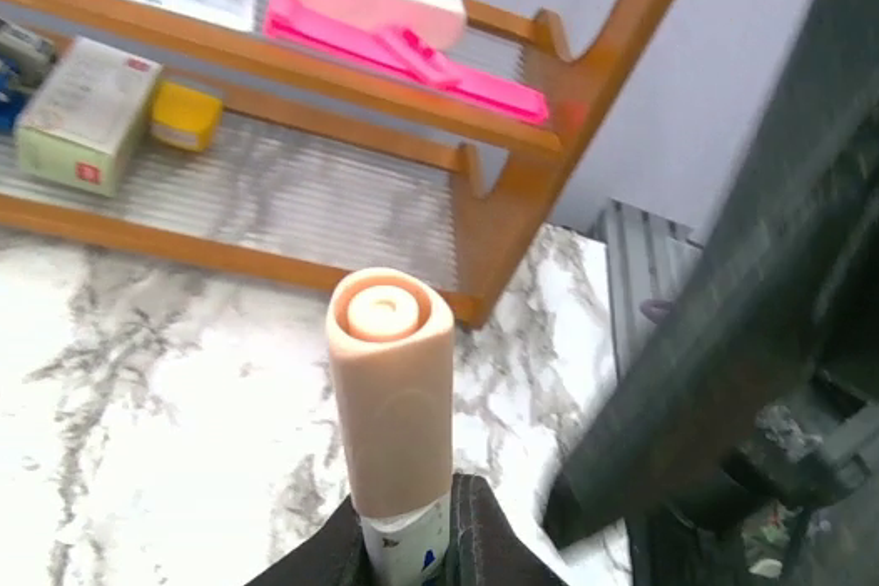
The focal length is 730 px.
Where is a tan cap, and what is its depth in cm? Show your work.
Location: (388, 316)
Opposite edges: (336, 393), (452, 393)
Size in pixels = 452 - 336 = 116 px
Real size ≈ 1.2 cm
Distance = focal length × real size / size in pixels = 730 × 1.2 / 116 = 7.6 cm
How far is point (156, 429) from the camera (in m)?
0.390
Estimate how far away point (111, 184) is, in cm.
44.7
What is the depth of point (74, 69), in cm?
45.9
